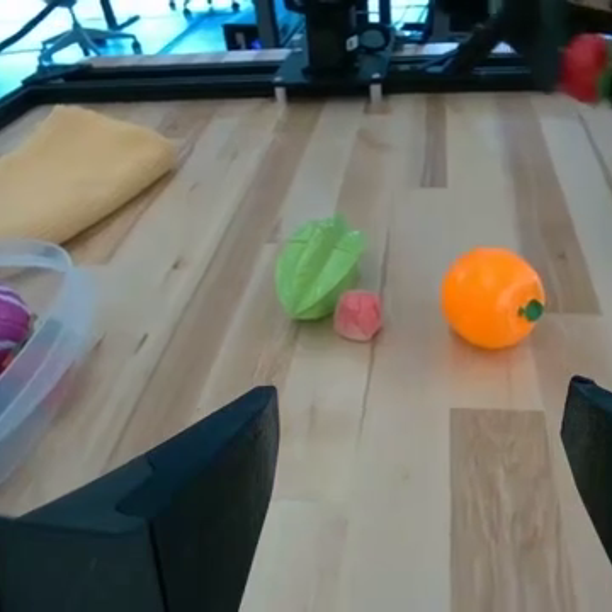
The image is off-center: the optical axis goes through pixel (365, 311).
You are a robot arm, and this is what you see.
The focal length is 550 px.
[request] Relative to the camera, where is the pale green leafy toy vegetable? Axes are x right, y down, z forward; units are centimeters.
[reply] (-2.5, -4.0, 33.6)
